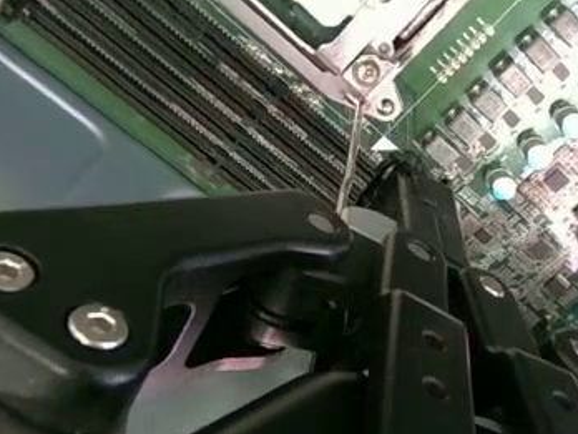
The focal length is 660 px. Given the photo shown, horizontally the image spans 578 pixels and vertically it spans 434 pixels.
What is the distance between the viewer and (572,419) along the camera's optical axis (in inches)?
3.38

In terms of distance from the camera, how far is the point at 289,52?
20.3cm

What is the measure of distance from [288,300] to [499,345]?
36mm

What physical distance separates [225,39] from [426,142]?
2.74 inches

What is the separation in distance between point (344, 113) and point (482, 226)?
0.062 m

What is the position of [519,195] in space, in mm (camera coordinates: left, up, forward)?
(-78, 7, 217)

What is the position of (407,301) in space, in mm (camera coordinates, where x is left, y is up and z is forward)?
(-18, -13, 99)

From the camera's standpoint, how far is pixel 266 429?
0.076 meters

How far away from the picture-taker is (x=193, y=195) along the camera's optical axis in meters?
0.229

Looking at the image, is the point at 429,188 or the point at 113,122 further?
the point at 113,122

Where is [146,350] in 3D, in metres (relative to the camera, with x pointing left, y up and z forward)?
(0.016, -0.015, 0.076)

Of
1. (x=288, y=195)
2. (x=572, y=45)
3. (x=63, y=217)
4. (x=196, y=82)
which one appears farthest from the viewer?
(x=196, y=82)

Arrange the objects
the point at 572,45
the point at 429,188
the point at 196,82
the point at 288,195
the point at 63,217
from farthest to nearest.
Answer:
the point at 196,82
the point at 572,45
the point at 429,188
the point at 288,195
the point at 63,217

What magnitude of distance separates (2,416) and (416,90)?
16.1 centimetres

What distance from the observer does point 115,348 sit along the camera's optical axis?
75mm

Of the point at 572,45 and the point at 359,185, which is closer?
the point at 572,45

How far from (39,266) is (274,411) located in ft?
0.107

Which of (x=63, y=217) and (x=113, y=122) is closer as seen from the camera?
(x=63, y=217)

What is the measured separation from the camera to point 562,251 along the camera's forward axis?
225 millimetres

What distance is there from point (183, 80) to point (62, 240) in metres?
0.133

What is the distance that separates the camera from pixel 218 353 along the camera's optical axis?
110 millimetres

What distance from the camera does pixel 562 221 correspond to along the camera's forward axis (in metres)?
0.219

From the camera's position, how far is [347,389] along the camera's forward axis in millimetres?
87
